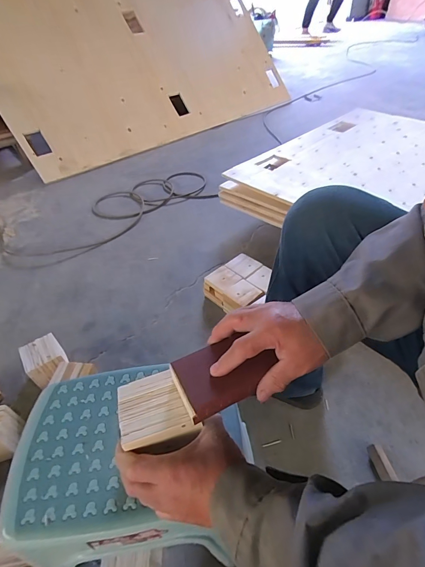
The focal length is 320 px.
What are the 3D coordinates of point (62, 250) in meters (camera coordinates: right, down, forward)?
(-0.585, -0.134, 1.324)

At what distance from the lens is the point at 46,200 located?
165.8 centimetres

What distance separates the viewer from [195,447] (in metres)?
0.37

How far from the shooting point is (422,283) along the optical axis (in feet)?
1.07

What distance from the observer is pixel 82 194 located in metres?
1.65

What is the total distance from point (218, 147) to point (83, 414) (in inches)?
73.23

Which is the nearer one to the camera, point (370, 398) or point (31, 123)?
point (370, 398)

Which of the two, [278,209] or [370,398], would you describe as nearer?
[370,398]

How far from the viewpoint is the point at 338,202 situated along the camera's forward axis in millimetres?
471

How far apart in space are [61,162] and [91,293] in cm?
105.7

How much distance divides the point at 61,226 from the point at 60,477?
1242mm

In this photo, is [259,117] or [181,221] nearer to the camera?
[181,221]

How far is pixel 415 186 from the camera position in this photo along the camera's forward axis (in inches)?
43.25

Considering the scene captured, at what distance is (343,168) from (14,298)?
1.30 meters

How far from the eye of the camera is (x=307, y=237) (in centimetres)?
48.6

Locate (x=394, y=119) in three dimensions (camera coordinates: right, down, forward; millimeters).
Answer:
(990, -889, 1646)

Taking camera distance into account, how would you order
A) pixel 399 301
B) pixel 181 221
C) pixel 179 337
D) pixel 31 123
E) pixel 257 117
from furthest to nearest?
pixel 257 117 > pixel 31 123 > pixel 181 221 > pixel 179 337 > pixel 399 301

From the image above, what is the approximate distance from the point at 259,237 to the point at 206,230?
0.24 metres

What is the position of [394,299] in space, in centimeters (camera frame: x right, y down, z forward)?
(19.3, 1.6, 32.1)

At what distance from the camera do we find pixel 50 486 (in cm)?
42.9

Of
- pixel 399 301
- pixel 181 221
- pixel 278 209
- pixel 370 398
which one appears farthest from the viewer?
pixel 181 221

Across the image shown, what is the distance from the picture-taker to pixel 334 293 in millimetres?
348

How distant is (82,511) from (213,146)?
199.7cm
